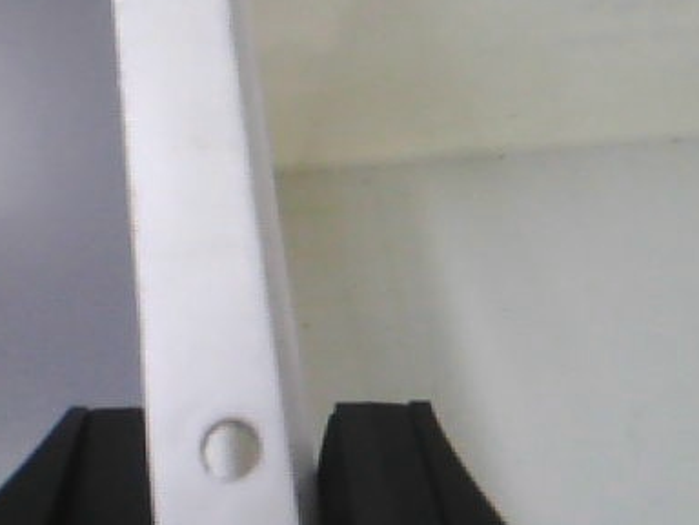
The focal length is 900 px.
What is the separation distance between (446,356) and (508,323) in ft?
0.088

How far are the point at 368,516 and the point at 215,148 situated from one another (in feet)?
0.140

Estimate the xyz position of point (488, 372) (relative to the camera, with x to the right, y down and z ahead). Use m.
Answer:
(0.048, 0.039, 0.325)

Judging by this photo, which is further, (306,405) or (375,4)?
(306,405)

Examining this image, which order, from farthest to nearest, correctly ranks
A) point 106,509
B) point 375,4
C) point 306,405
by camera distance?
1. point 306,405
2. point 375,4
3. point 106,509

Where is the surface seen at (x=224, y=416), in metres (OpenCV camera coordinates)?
(-0.012, 0.015, 0.088)

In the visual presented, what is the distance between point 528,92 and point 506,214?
49 mm

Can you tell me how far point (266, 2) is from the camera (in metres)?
0.227

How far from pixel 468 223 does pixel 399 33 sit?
108mm

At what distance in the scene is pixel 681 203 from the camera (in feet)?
1.169

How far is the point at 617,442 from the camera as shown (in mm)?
317

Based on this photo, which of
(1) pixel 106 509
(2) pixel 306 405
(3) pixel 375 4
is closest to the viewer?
(1) pixel 106 509

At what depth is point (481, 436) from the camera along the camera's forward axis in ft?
1.041

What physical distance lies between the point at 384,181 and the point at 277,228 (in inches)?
9.65

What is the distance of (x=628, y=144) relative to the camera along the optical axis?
36.1 centimetres

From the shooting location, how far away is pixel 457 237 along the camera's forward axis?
1.123 ft

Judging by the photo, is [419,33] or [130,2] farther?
[419,33]

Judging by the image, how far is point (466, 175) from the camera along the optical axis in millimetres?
347

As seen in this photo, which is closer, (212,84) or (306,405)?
(212,84)

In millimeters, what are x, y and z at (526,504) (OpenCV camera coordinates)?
(58, 80, 312)

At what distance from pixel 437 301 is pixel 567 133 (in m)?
0.081

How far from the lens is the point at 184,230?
0.097 m

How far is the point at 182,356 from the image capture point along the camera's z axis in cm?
9.1
